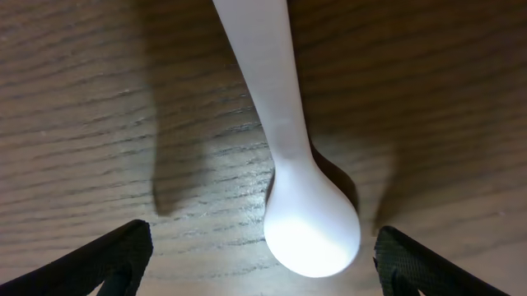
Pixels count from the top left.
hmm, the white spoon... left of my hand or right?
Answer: From what I can see, right.
